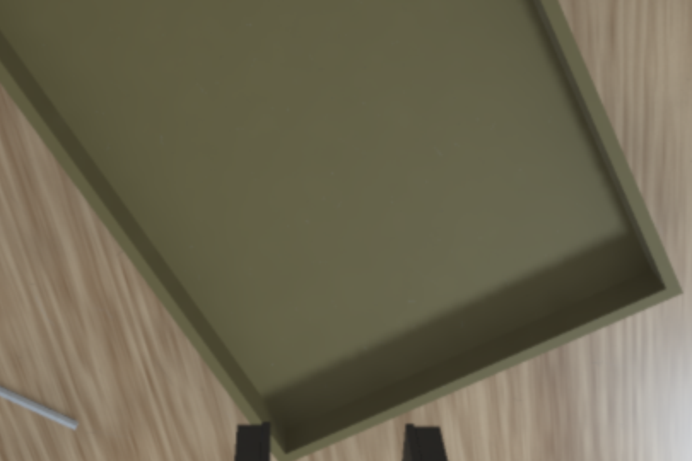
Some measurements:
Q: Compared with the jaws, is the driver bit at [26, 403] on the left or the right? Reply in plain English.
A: Compared with the jaws, the driver bit at [26, 403] is off to the left.
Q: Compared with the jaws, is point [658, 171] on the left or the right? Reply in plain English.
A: Compared with the jaws, point [658, 171] is off to the right.
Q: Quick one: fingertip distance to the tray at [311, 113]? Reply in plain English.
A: The distance from the fingertips to the tray at [311, 113] is 17.0 centimetres.
